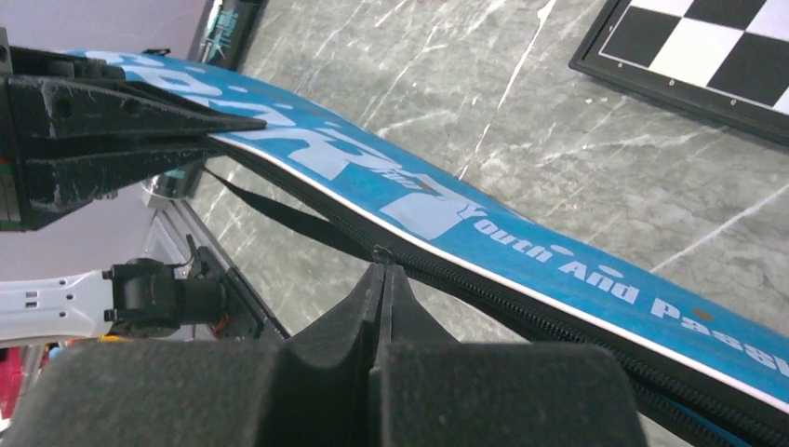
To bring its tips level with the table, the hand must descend 20.1 cm.
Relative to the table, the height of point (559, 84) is 0.0 cm.
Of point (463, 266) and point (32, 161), point (32, 161) is higher.
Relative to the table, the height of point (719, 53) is 2.1 cm.
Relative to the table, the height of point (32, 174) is 28.4 cm.
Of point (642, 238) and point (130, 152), point (130, 152) is higher.
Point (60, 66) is 27.4 cm above the table.
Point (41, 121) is 28.5 cm above the table.
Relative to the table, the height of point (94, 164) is 26.3 cm.
